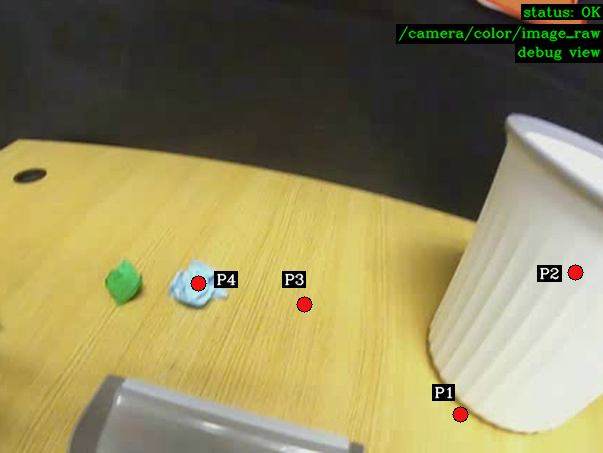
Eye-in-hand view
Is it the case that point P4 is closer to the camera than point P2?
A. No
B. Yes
A

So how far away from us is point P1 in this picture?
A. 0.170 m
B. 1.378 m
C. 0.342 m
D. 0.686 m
C

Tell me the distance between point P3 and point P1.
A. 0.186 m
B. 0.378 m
A

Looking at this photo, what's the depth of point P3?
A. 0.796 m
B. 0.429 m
B

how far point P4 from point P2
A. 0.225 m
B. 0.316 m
B

